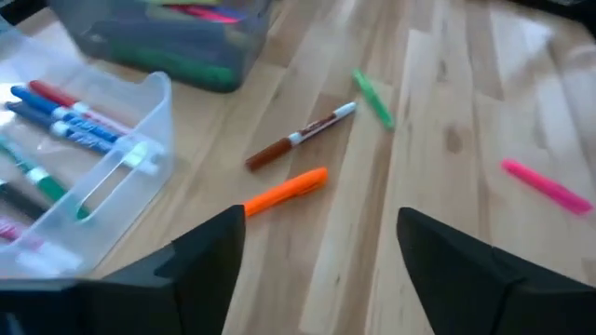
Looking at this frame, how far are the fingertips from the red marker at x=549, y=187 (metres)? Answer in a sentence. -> Measured at the fingertips, my distance to the red marker at x=549, y=187 is 0.30 m.
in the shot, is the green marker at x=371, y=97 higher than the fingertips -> Yes.
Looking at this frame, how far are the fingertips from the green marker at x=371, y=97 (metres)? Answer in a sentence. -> Measured at the fingertips, my distance to the green marker at x=371, y=97 is 0.25 m.
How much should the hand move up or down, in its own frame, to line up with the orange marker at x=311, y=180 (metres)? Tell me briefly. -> The gripper should go 0.04 m down.
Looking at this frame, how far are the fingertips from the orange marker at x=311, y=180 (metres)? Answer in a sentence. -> Measured at the fingertips, my distance to the orange marker at x=311, y=180 is 0.15 m.
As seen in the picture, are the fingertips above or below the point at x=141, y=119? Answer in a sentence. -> In the picture, the fingertips are below the point at x=141, y=119.
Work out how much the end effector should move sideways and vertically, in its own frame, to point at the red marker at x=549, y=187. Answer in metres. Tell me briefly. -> Move 0.24 m right and 0.06 m down.
